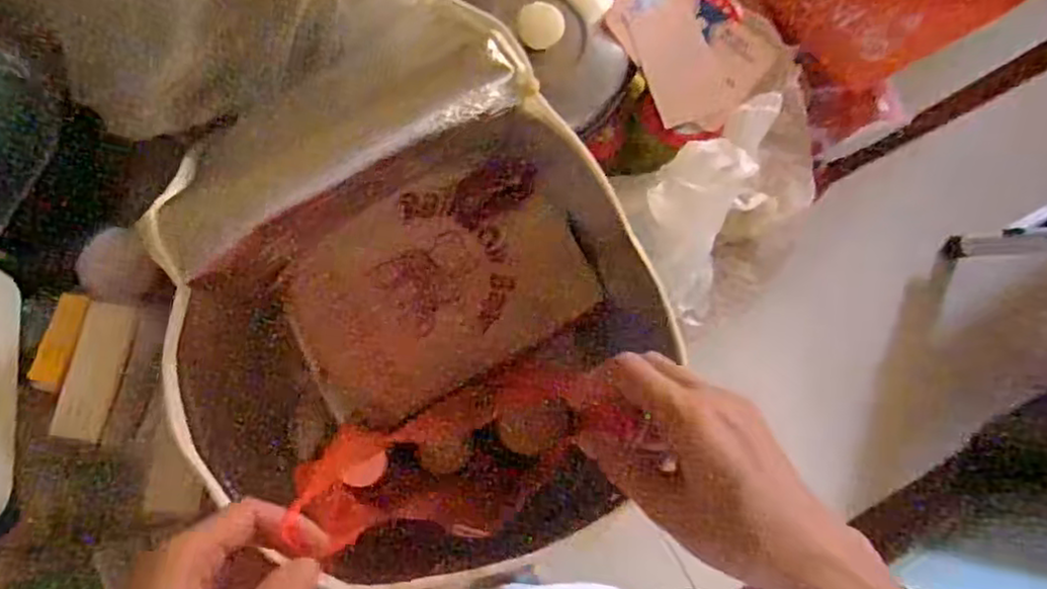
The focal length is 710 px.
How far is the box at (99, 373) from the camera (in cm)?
53.0
